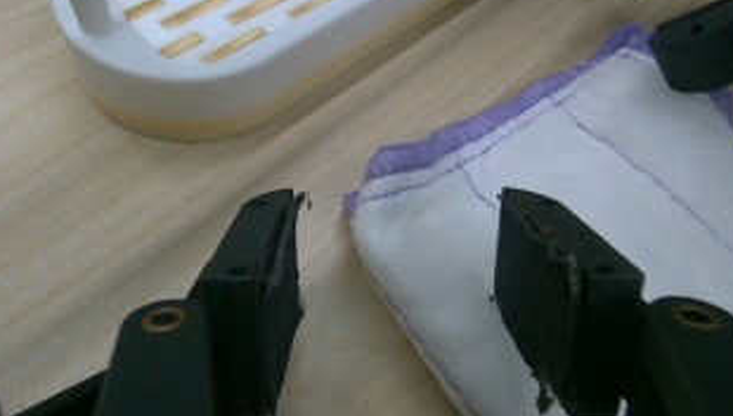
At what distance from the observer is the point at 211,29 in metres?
0.143

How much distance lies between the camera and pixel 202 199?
0.131 m

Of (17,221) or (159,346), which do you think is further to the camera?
(17,221)

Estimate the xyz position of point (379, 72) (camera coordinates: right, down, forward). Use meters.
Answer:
(0.004, -0.043, 0.162)

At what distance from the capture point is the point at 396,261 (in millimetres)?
124

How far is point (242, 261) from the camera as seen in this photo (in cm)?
7.4

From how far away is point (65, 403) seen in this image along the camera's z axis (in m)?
0.061

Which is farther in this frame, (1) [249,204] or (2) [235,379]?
(1) [249,204]

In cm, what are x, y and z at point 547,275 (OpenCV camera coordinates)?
(2.7, 1.0, 7.7)

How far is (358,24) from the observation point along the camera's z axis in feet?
0.482

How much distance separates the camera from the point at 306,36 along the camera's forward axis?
13.2 cm

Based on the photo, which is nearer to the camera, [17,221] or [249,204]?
[249,204]

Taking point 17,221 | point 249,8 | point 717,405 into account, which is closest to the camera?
point 717,405

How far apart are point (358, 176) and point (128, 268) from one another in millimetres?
62

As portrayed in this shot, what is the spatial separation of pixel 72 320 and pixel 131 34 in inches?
2.64

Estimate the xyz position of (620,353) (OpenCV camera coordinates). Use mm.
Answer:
(34, 20, 70)

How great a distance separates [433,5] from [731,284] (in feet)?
0.396

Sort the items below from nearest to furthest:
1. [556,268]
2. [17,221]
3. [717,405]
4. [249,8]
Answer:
[717,405]
[556,268]
[17,221]
[249,8]

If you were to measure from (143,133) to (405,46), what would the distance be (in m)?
0.087

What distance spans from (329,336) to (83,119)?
0.088 metres

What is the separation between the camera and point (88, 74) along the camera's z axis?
12.5cm

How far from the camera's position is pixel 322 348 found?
4.64 inches
